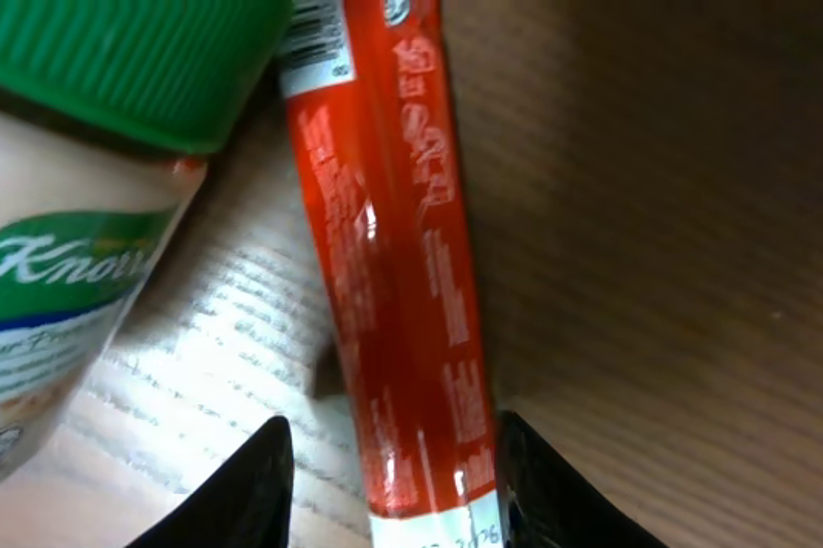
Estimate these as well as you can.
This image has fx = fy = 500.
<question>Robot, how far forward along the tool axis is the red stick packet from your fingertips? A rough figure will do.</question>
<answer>That'd be 1 cm.</answer>
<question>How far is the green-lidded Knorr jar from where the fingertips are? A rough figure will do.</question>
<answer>That's about 6 cm.</answer>
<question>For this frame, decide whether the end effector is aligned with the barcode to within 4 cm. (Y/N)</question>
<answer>N</answer>
